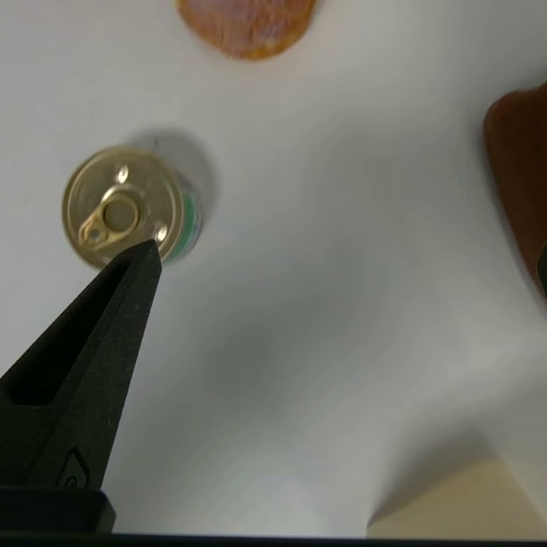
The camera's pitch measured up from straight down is 10°.
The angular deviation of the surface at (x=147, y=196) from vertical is 86°.
